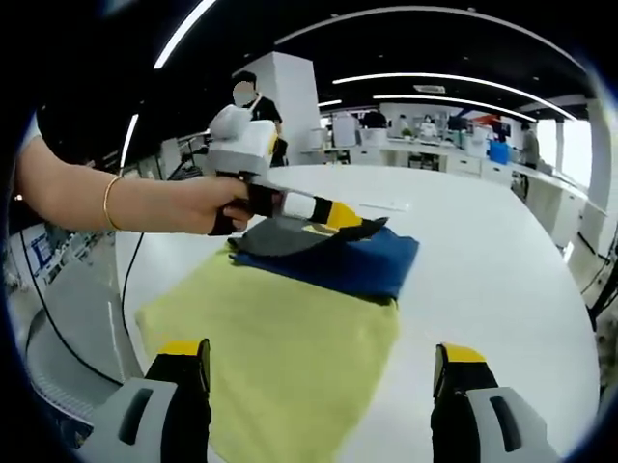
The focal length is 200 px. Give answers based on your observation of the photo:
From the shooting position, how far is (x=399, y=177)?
74.9cm

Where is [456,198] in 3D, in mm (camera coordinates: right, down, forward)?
(429, -157, 521)

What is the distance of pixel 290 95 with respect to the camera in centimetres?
237.2

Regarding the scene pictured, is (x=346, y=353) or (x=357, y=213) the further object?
(x=357, y=213)

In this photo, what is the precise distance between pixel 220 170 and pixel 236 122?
0.052 meters

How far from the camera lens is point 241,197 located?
0.185 meters

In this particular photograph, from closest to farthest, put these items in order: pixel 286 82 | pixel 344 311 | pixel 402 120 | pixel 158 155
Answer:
pixel 344 311, pixel 286 82, pixel 158 155, pixel 402 120

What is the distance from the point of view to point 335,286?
266 millimetres

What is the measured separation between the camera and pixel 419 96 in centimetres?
435.3

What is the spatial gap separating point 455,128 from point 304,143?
455.0 cm

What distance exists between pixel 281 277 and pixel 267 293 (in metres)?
0.038

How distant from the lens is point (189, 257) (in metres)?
0.397

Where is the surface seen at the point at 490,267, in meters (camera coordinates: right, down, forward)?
(0.280, 0.031, 0.247)

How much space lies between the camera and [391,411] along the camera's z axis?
123mm

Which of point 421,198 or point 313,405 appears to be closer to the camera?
point 313,405

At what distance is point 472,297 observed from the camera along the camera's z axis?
0.209 meters

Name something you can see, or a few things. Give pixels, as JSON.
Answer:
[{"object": "white round-edged table", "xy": [502, 271]}]

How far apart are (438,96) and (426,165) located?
275.9 cm
